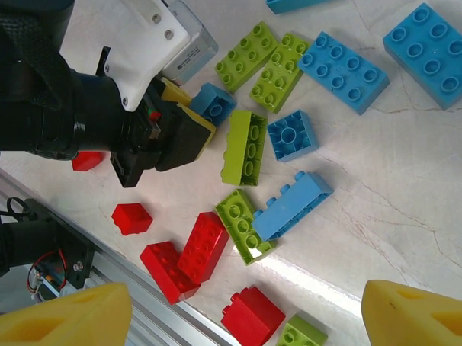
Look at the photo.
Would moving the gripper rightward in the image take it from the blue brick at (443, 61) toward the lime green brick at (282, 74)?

no

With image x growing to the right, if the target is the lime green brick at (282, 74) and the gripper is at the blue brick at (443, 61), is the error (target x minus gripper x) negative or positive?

negative

